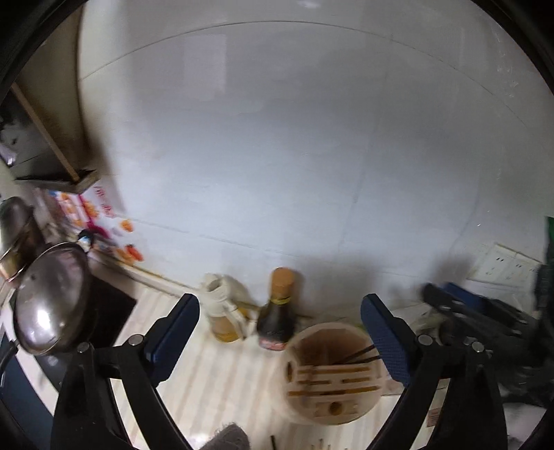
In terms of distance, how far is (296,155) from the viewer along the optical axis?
0.672ft

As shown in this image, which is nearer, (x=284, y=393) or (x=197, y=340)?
(x=284, y=393)

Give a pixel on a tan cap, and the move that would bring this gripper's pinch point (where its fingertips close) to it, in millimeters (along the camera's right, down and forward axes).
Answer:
(283, 280), offset (6, 22, 136)

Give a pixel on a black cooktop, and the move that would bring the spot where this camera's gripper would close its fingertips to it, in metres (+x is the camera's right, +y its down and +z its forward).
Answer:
[107,312], offset (-0.444, 0.165, 0.264)

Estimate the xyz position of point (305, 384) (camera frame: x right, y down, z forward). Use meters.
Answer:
(0.032, 0.172, 0.200)

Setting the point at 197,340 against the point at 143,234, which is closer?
the point at 143,234

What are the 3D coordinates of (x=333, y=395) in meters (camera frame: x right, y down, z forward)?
(0.065, 0.186, 0.189)

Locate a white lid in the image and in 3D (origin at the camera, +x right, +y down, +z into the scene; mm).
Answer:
[225,312], at (-85, 124, 320)

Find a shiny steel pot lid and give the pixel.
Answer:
(52, 312)

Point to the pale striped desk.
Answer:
[222, 381]

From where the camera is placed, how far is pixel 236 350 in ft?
1.296

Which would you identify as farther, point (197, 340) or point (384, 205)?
point (197, 340)

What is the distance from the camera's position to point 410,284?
29.0 cm

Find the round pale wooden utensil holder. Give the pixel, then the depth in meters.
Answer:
(332, 372), 0.211 meters

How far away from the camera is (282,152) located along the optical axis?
0.674ft

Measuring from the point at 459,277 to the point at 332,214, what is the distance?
26.3 centimetres

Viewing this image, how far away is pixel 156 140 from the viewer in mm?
218

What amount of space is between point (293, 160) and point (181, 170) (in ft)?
0.473

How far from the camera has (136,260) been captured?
0.443m

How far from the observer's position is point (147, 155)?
0.773ft

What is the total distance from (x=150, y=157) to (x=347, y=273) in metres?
0.329

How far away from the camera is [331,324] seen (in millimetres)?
260

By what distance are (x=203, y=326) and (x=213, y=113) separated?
420 millimetres
